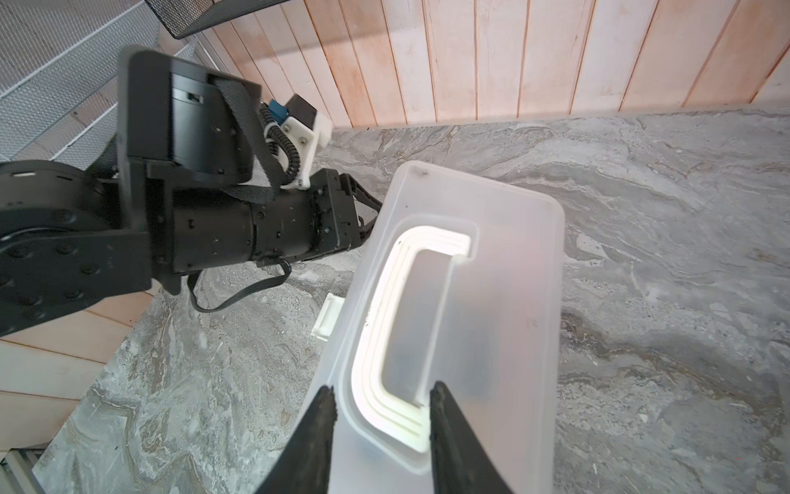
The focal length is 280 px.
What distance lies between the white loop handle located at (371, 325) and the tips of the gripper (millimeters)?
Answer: The fingertips are 40 mm from the white loop handle located at (371, 325).
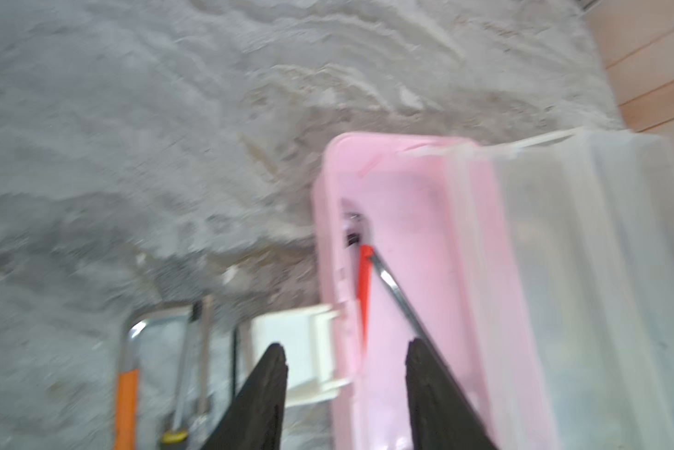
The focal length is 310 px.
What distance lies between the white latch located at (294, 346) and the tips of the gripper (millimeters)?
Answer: The fingertips are 108 mm from the white latch located at (294, 346).
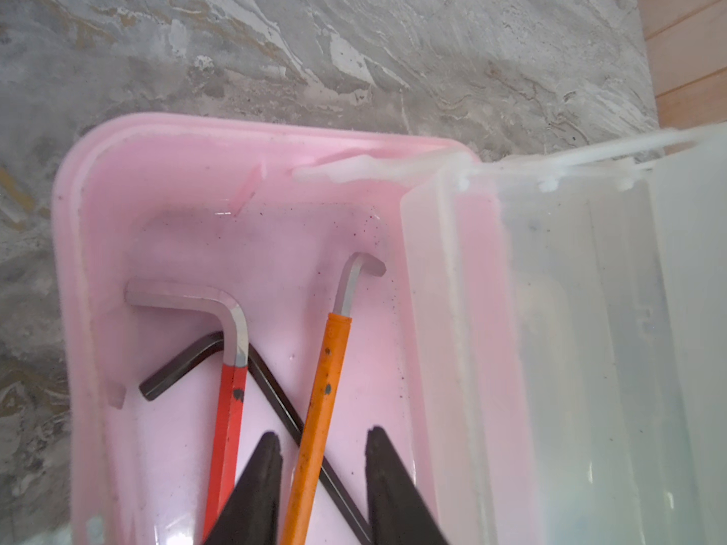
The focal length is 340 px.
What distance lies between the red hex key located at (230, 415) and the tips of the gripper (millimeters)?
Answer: The fingertips are 60 mm from the red hex key located at (230, 415).
